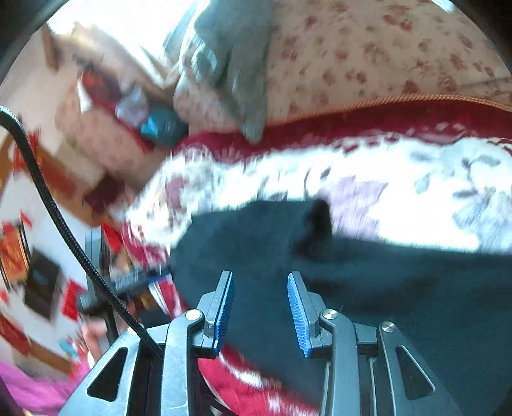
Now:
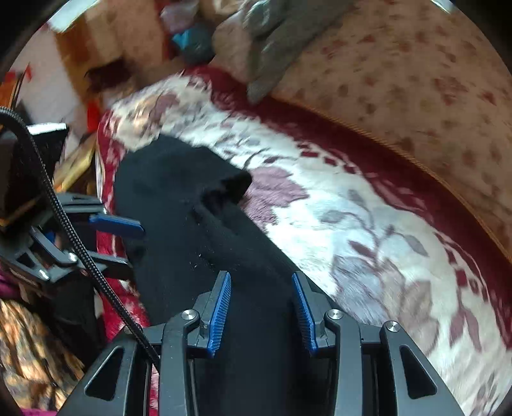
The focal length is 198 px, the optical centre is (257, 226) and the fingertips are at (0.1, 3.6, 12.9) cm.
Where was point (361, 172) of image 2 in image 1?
[401, 135]
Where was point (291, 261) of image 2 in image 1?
[430, 250]
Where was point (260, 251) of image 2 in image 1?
[401, 263]
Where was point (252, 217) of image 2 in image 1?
[358, 235]
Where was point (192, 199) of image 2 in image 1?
[281, 261]
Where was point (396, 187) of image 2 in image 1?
[433, 128]
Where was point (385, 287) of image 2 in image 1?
[501, 209]
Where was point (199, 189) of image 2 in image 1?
[284, 244]
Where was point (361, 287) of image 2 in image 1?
[489, 223]
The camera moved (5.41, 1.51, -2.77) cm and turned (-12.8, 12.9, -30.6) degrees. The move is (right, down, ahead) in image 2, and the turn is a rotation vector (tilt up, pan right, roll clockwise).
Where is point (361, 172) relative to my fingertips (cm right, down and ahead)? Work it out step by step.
Match in image 1: (401, 135)
Lens distortion: too large to triangulate
Depth by eye ≈ 25.1 cm
Right of the camera ≈ 15.0 cm
Down from the camera ≈ -7.9 cm
From the fingertips = (right, down, depth) − fingertips = (15.0, -7.9, 25.1) − (0.1, 3.6, 12.9) = (14.9, -11.5, 12.2) cm
Between the fingers? no
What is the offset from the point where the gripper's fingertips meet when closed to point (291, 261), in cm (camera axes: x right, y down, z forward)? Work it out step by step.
Match in image 1: (430, 250)
Lens distortion: too large to triangulate
Depth by eye ≈ 15.4 cm
Right of the camera = (x − centre x) × depth ÷ focal length = (291 − 257) × 15.4 ÷ 198 = 2.6 cm
Down from the camera = (y − centre y) × depth ÷ focal length = (261 − 226) × 15.4 ÷ 198 = 2.7 cm
From the fingertips = (right, down, depth) − fingertips = (2.6, 2.7, 15.4) − (0.1, 3.6, 12.9) = (2.5, -0.9, 2.5) cm
Between the fingers? no
